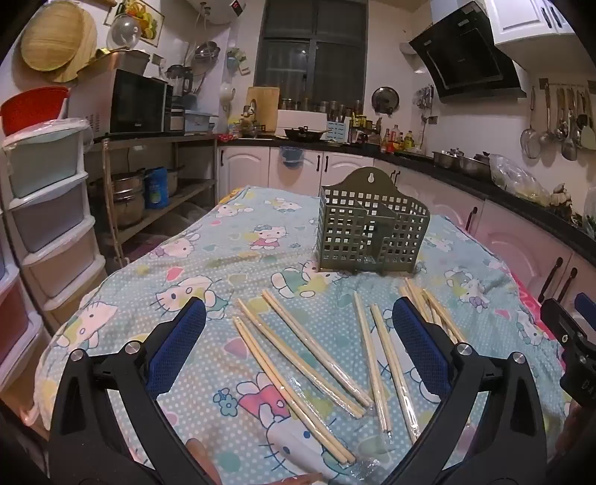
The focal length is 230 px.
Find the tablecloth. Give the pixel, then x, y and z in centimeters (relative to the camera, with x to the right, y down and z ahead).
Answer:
(209,239), at (-17.1, 0.3, 42.3)

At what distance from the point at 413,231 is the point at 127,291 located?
43.7 centimetres

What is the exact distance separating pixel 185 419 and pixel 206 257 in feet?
0.877

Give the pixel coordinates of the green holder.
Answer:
[373, 231]

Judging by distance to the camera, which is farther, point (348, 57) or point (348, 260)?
point (348, 57)

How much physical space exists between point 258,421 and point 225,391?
0.133 feet

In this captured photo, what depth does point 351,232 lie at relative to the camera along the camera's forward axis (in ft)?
1.112

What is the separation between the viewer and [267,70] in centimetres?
197.9

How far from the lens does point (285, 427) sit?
5.30 inches

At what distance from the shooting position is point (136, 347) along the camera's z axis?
0.202ft

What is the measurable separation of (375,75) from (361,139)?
0.769m

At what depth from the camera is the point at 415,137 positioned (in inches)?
74.08

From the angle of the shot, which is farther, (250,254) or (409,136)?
(409,136)

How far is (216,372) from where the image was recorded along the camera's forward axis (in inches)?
6.92

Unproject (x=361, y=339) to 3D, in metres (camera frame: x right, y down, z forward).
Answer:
(0.070, 0.113, 0.230)

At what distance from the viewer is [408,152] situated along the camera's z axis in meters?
1.270

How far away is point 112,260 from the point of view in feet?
2.234

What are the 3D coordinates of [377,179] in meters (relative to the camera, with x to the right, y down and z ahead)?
(0.139, -0.102, 0.376)

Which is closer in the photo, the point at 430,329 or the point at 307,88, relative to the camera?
the point at 430,329
